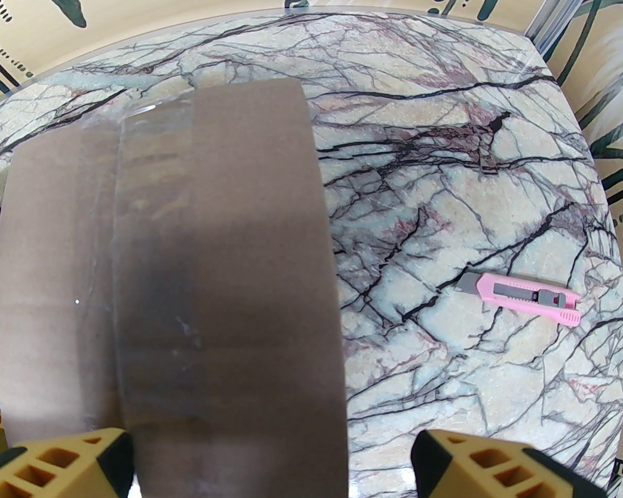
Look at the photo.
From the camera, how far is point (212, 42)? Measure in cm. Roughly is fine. 31cm.
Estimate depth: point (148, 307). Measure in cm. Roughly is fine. 9cm.
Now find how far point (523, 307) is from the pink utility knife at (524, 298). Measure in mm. 8mm.
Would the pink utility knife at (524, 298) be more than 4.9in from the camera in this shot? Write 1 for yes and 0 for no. 1
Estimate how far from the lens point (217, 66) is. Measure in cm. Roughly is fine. 30cm.
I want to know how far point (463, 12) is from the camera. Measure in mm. 365mm.
